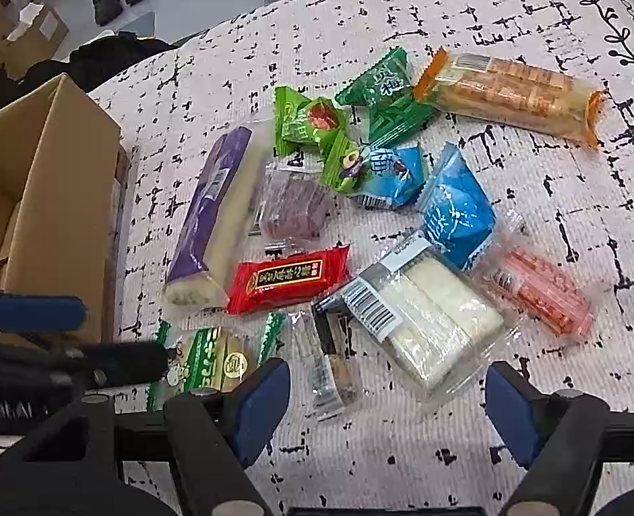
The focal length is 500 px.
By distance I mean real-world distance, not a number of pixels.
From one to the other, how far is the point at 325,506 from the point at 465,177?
17.4 cm

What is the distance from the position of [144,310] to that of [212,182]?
0.311ft

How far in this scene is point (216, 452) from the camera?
75mm

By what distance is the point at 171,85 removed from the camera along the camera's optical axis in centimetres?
42.5

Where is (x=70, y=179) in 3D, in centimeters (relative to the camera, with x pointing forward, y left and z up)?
(31.4, 17.1, 5.2)

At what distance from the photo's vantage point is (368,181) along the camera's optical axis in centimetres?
27.2

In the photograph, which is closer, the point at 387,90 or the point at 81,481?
the point at 81,481

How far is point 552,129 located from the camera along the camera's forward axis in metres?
0.240

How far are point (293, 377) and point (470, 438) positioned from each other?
0.091 metres

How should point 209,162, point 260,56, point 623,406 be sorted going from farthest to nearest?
point 260,56 > point 209,162 > point 623,406

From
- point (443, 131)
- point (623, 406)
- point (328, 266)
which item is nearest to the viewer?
point (623, 406)

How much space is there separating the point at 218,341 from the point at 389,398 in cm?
9.5

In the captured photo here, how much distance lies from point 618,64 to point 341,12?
0.217m

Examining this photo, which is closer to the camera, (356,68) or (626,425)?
(626,425)

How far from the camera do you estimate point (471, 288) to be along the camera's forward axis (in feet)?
0.728

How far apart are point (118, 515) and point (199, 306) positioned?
238mm

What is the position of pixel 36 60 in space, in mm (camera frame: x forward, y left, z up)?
(1639, 1125, 747)

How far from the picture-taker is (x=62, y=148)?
1.028 feet

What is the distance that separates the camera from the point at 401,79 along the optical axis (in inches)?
10.94

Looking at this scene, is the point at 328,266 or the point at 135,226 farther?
the point at 135,226

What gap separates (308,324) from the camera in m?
0.243

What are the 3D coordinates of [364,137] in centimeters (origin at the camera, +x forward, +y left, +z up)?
(30.3, -2.9, 7.4)

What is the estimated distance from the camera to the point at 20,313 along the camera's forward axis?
22.6 centimetres
